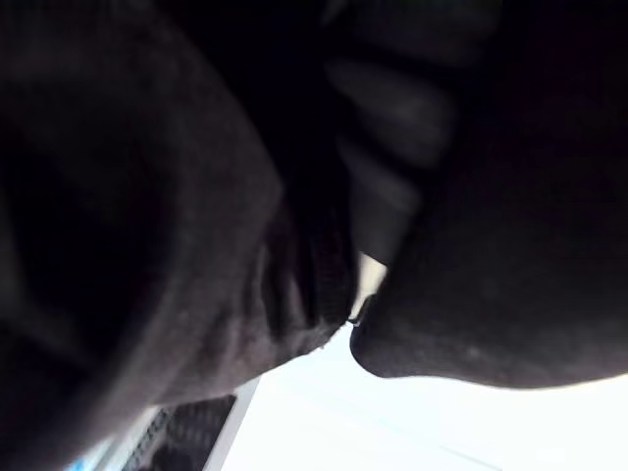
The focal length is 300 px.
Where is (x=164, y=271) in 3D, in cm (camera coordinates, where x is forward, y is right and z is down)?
(5.6, -3.0, 0.5)

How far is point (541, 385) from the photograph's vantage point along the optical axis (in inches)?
2.25

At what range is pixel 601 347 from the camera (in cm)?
4.6

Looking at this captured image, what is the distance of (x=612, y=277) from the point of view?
4.6 centimetres

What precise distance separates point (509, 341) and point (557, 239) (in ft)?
0.07

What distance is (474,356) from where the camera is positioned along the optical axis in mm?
62

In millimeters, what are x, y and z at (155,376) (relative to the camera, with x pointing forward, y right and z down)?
(65, -36, 29)

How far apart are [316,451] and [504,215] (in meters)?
0.91

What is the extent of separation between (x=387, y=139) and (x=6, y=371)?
79mm

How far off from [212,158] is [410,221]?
0.137 feet

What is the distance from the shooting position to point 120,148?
0.05 meters

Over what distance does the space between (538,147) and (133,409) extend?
0.289 ft

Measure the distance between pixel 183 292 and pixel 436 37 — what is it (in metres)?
0.07

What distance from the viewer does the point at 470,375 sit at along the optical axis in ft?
0.24

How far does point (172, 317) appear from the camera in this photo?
0.06 metres

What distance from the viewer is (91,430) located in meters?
0.06

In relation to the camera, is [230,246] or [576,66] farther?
[230,246]

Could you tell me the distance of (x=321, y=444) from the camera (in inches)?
31.13

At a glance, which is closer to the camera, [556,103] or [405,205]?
[556,103]

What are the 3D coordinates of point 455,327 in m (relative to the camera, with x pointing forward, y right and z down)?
(0.060, 0.027, 0.017)
